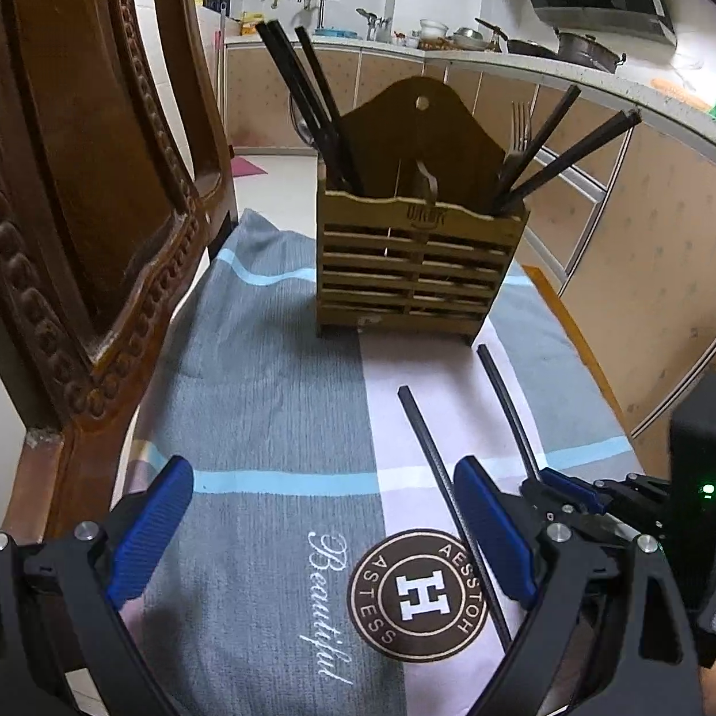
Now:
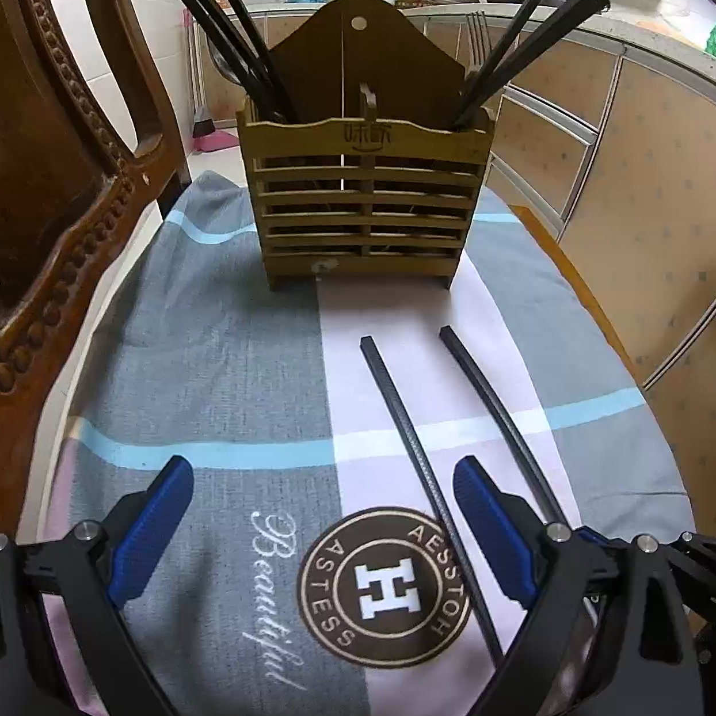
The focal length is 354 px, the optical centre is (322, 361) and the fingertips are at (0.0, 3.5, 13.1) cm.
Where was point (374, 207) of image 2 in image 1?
[420, 275]
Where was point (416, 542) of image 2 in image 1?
[445, 557]
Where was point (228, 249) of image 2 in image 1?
[275, 292]
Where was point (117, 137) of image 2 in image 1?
[187, 175]
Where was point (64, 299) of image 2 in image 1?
[144, 331]
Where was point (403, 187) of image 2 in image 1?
[446, 260]
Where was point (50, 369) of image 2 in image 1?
[133, 398]
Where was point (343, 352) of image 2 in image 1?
[383, 398]
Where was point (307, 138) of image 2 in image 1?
[375, 213]
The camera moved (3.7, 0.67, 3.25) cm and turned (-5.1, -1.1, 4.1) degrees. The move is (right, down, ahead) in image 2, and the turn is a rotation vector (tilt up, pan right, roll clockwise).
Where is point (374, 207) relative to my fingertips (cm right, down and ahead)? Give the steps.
Same point in image 1: (420, 275)
Lens distortion: small
With the camera's turn undone = (420, 275) rotated by (5.1, 1.1, -4.1) degrees = (422, 233)
Shift in x = 422 - 374 = 48 px
Pixels from centre = 422 - 322 = 100 px
Depth = (focal length * move right - pixels from centre * move ahead) / shift = (354 * 3.7 - 100 * 3.25) / 48 = (1309.8 - 325) / 48 = 984.8 / 48 = 20.5 cm
Right of the camera ≈ 3.2 cm
Down from the camera ≈ -9.6 cm
From the fingertips = (right, down, depth) - fingertips = (3.2, -9.6, 20.5) - (0.0, 3.5, 13.1) = (3.2, -13.1, 7.4) cm
Would closing now pinch that exact spot? no
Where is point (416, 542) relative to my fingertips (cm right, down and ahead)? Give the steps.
Same point in image 1: (445, 557)
Lens distortion: too large to triangulate
Depth by eye ≈ 14.7 cm
Right of the camera ≈ 4.5 cm
Down from the camera ≈ 8.5 cm
From the fingertips = (right, down, depth) - fingertips = (4.5, 8.5, 14.7) - (0.0, 3.5, 13.1) = (4.5, 5.0, 1.6) cm
Would closing now pinch that exact spot? no
